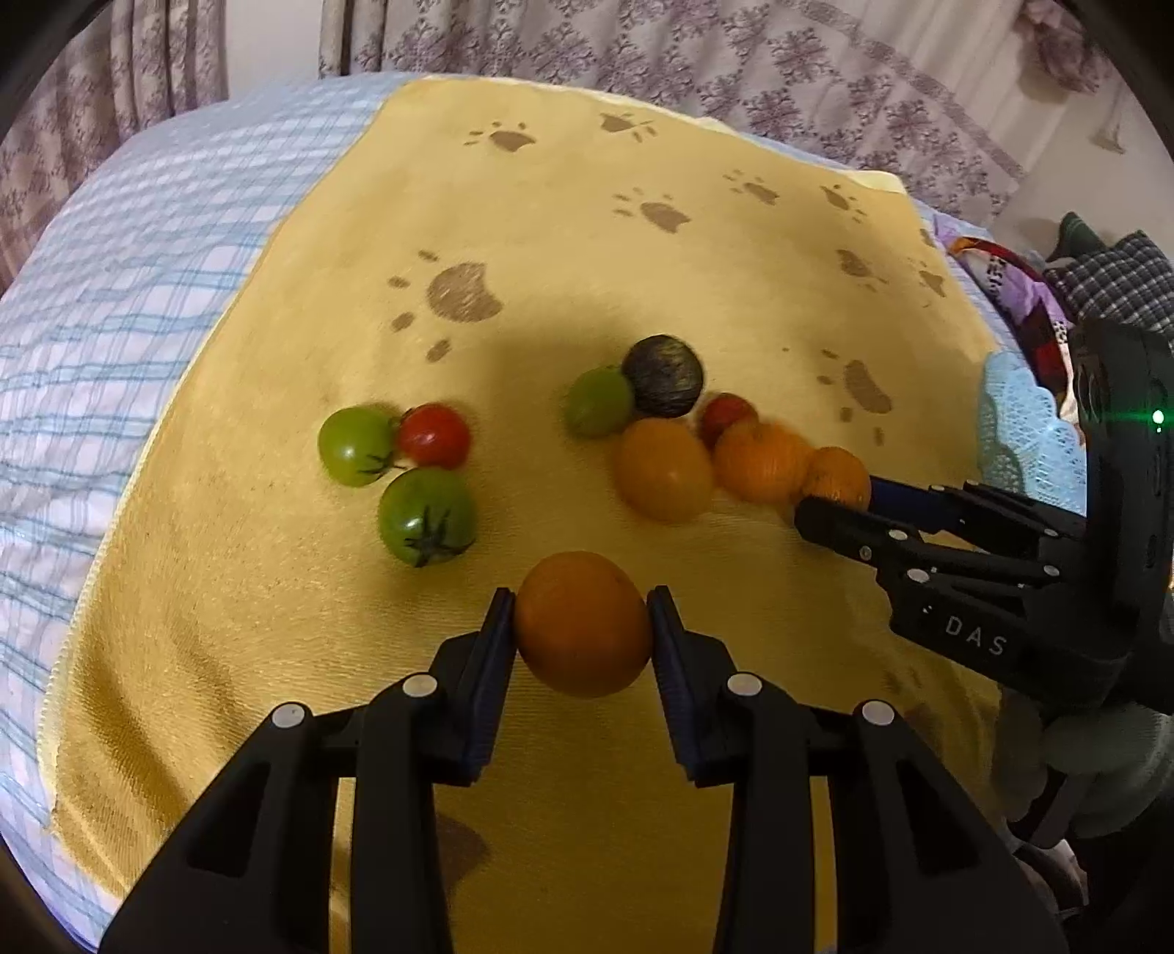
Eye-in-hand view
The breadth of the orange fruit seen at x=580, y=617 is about 3.3 cm.
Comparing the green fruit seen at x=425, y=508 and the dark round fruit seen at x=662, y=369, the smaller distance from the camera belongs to the green fruit.
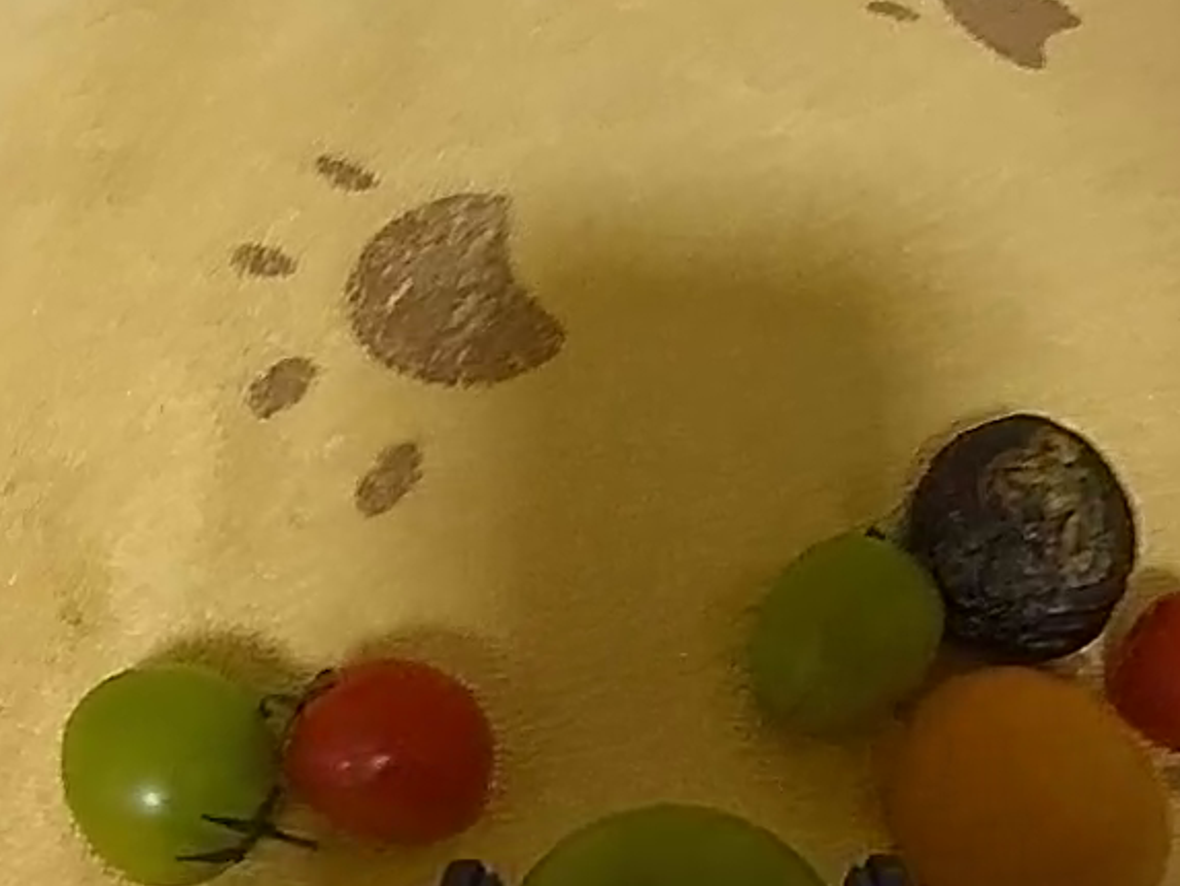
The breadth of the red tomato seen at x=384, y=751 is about 2.8 cm.
